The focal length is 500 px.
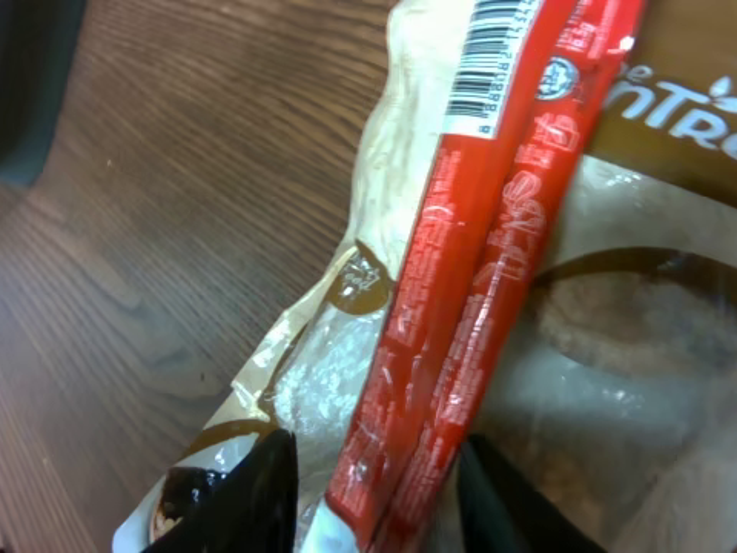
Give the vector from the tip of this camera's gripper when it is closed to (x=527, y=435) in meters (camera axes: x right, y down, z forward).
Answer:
(0.029, -0.003, 0.002)

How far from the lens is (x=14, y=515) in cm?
31.0

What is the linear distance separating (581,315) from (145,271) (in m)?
0.20

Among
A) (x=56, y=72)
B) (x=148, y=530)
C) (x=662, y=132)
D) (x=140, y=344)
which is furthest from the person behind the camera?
(x=56, y=72)

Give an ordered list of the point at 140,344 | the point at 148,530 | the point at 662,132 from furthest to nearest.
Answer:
1. the point at 140,344
2. the point at 148,530
3. the point at 662,132

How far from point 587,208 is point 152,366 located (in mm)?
200

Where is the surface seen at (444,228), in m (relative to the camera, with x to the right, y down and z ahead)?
(0.014, -0.009, 0.091)

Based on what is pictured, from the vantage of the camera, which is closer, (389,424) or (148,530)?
(389,424)

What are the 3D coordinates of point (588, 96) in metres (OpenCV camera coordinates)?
(0.038, -0.031, 0.084)

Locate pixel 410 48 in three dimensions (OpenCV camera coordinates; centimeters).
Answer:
(1.0, -5.6, 12.1)

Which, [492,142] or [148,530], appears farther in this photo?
[148,530]

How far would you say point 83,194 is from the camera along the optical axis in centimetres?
27.6

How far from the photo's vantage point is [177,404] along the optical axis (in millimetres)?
212

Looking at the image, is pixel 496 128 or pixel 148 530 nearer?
pixel 496 128

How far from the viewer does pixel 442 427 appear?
0.09 metres

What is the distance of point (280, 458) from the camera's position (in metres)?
0.08

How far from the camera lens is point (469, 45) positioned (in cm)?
9.5

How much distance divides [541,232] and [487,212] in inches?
0.39

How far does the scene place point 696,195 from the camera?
3.18 inches

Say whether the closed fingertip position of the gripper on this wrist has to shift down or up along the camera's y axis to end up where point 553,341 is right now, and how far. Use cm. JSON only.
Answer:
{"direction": "up", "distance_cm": 2.2}

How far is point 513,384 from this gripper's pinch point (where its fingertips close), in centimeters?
2.9

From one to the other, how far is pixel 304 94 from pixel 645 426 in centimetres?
14.6

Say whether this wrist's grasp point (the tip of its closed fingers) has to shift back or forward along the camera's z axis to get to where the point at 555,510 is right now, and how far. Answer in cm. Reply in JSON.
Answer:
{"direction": "back", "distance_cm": 3.2}

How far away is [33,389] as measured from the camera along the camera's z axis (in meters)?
0.30

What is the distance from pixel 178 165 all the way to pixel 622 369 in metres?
0.20

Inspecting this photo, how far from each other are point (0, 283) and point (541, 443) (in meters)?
0.38

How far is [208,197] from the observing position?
0.679 ft
